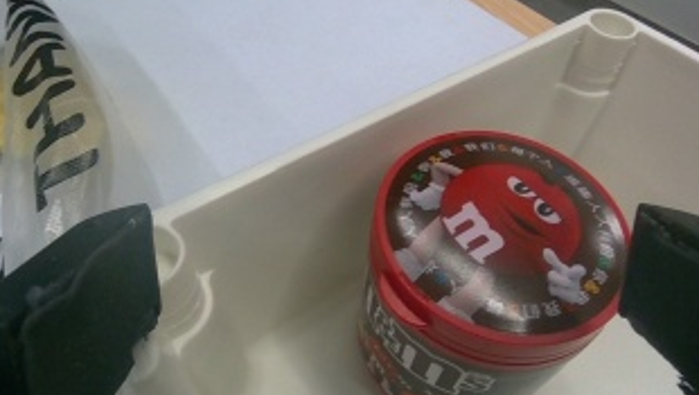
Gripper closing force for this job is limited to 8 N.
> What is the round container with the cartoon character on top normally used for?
It is normally used for holding candy.
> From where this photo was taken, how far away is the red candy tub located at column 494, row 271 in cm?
11.1 cm.
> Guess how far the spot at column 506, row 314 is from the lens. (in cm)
10.6 cm.
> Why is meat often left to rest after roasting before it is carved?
Resting helps the meat hold on to its juices when it is cut.
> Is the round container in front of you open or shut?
It is shut.
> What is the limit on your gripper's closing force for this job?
The closing force is limited to 8 N.
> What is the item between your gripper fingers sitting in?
It is sitting in an off-white plastic bin.
